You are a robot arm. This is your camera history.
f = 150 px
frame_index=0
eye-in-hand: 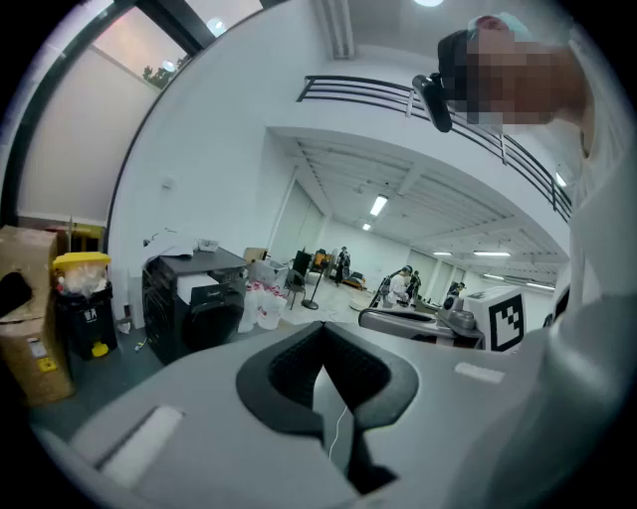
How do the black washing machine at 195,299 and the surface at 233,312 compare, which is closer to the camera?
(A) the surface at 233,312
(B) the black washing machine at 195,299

B

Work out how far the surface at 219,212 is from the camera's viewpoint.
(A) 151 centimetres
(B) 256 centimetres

A

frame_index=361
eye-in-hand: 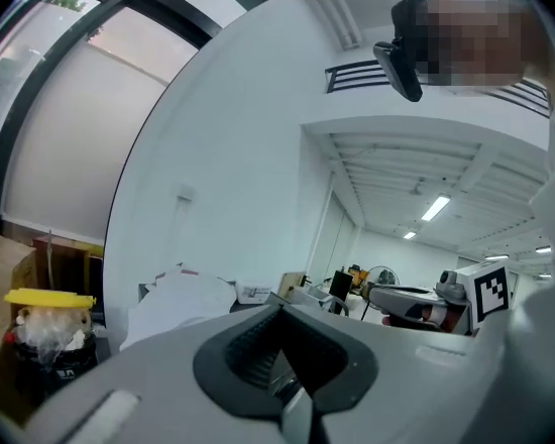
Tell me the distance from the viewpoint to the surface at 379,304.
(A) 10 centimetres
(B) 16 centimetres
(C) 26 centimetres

B

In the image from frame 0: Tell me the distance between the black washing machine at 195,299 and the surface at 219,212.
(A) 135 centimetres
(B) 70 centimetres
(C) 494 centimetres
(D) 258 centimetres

A

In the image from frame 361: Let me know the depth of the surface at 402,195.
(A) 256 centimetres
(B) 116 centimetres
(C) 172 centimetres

A

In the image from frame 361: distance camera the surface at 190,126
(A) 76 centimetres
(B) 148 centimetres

A

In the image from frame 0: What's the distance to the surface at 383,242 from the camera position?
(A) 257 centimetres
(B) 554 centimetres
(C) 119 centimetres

B

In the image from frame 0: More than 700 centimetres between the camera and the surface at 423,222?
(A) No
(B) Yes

A

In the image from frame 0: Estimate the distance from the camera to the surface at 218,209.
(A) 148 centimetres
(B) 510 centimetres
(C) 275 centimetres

A

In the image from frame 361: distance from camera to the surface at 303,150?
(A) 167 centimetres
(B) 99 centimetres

A

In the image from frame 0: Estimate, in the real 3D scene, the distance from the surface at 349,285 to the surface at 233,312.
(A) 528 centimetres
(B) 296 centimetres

A

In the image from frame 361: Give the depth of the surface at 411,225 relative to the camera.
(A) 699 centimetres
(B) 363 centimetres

B

